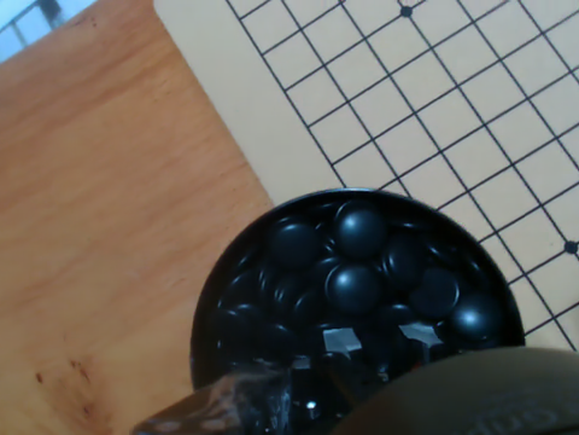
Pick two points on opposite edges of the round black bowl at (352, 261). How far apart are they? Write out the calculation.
Physical size ~ 11.8 cm
Opposite edges: (202, 292), (502, 276)
Apparent size = sqrt((502 - 202)**2 + (292 - 276)**2) = 300 px
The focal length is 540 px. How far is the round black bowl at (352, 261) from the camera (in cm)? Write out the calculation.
Depth = focal length * physical size / apparent size = 540 * 11.8 / 300 = 21.2 cm
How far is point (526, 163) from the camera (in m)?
0.257
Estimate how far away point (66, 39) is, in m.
0.296
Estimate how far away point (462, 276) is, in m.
0.218
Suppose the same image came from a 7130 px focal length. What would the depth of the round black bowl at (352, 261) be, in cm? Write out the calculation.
Depth = focal length * physical size / apparent size = 7130 * 11.8 / 300 = 280.4 cm
